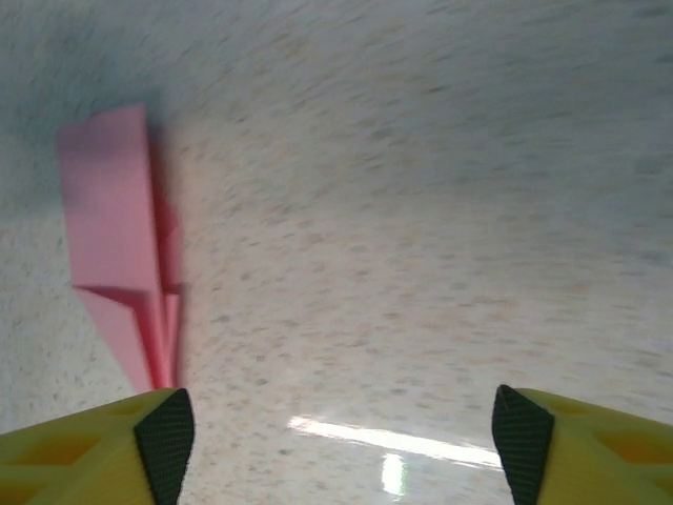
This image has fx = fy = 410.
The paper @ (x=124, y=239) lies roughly twenty centimetres from the fingertips.
